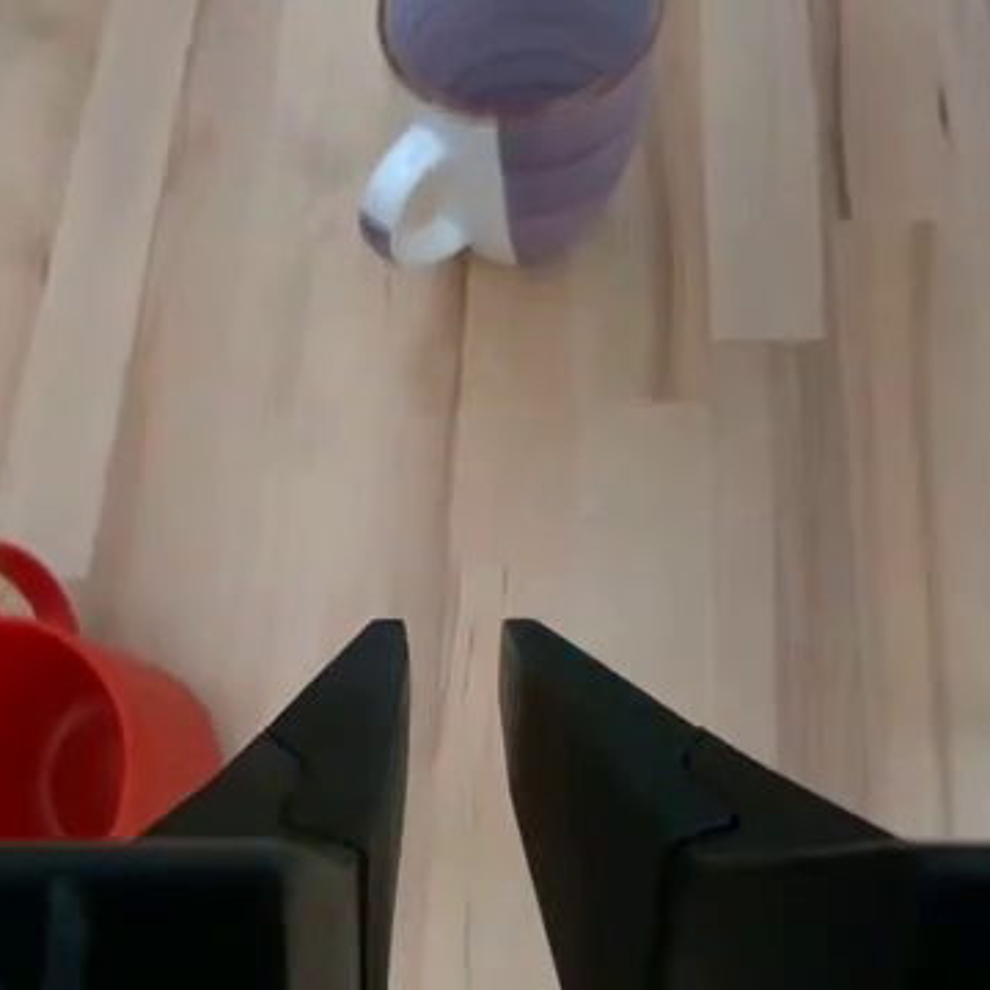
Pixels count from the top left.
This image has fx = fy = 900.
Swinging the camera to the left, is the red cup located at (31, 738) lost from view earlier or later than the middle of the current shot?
later

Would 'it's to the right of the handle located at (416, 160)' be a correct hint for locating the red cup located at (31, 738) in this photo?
no

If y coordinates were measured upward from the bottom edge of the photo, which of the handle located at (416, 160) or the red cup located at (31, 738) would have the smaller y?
the red cup

